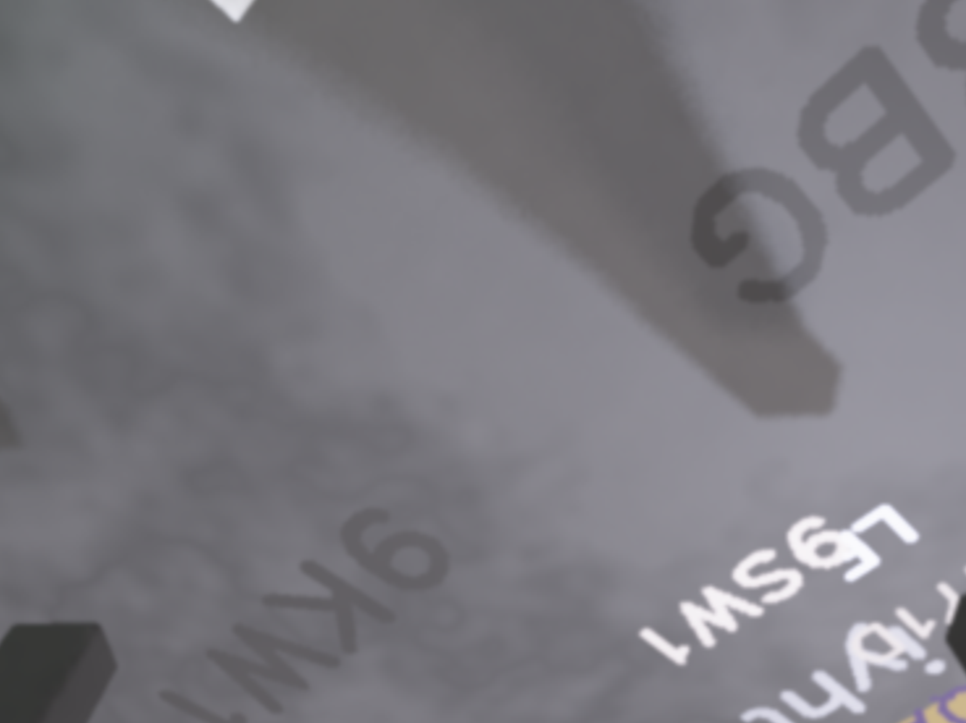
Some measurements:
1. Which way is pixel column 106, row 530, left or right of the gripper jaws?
Left
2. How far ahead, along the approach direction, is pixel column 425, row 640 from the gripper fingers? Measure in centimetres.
2.7 cm
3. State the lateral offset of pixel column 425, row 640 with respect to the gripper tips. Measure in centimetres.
Left by 1.7 cm
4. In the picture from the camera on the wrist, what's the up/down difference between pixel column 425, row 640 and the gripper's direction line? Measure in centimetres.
Down by 3.0 cm
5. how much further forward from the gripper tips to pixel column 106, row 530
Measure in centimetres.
2.7 cm
